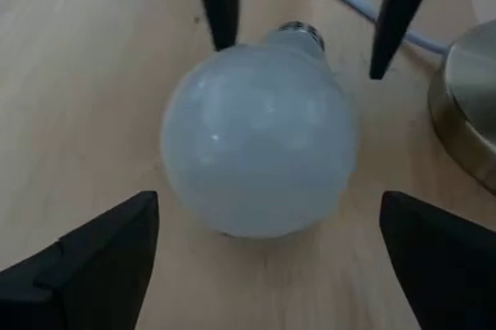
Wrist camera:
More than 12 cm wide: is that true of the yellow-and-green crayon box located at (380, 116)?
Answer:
No yellow-and-green crayon box visible.
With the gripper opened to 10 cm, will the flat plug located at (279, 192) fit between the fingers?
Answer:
Flat plug not found.
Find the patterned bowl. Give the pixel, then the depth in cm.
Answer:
No patterned bowl in view.
